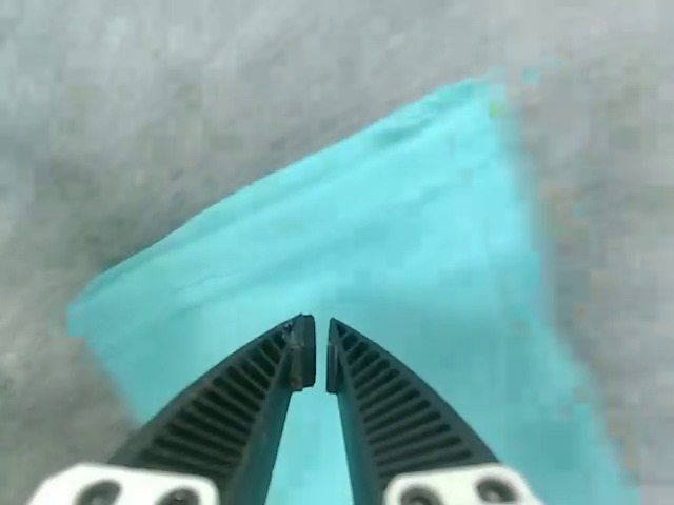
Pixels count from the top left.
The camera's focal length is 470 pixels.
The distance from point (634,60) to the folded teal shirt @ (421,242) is 0.094 m.
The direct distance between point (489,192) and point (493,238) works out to 0.017 m.
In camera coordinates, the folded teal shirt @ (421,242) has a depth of 0.173 m.
